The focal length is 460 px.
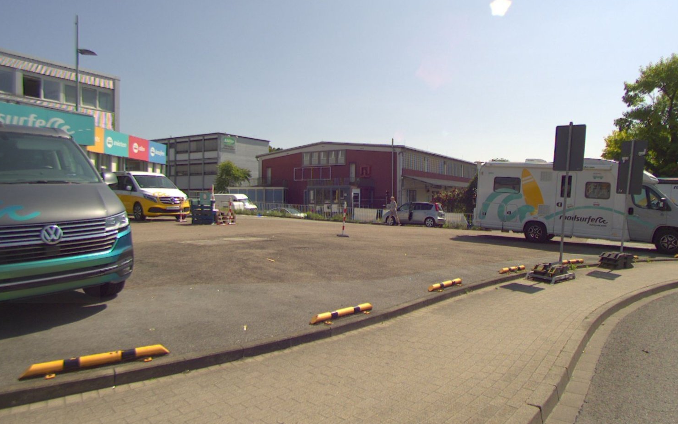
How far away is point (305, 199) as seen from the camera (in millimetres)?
57263

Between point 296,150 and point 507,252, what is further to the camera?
point 296,150

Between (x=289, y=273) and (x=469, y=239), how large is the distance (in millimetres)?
9208

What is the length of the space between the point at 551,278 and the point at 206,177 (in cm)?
6395

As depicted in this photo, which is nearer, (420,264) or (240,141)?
(420,264)

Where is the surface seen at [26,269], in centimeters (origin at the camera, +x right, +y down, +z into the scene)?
(-279, 49, 422)

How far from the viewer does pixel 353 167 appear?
175ft

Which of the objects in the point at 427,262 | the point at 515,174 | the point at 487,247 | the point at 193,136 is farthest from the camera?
the point at 193,136

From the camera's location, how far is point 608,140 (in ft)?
138

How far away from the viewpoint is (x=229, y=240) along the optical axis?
31.9ft

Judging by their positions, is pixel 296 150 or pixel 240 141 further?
pixel 240 141

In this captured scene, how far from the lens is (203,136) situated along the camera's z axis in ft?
223

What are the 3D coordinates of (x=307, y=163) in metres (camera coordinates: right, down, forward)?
(-3.83, -5.82, 56.94)

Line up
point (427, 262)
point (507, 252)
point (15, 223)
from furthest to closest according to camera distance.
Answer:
point (507, 252) > point (427, 262) > point (15, 223)

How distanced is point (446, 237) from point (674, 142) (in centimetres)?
3206

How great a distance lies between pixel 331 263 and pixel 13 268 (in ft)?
15.8

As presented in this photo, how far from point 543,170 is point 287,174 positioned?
150 ft

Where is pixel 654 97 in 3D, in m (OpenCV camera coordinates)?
(26.95, -9.37, 37.79)

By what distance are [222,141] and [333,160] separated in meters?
20.5

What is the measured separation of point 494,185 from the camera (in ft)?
52.5

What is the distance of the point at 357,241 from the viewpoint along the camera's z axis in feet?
37.1

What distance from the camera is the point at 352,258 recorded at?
873 cm

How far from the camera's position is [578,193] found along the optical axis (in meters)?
14.5
